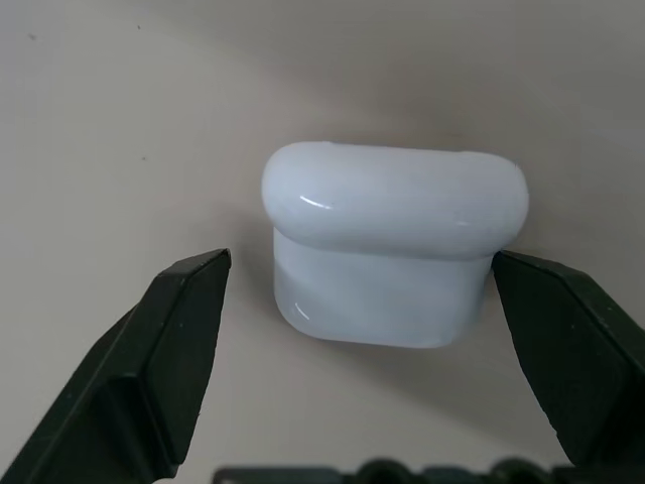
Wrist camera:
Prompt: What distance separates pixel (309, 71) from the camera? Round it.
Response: 9 centimeters.

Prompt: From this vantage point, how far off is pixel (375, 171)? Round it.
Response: 8 centimeters.

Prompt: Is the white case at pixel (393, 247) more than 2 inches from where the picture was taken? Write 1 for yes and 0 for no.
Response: 1

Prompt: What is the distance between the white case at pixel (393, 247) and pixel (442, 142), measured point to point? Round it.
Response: 3 centimeters.

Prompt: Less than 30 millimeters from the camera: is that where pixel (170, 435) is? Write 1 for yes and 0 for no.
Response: 0

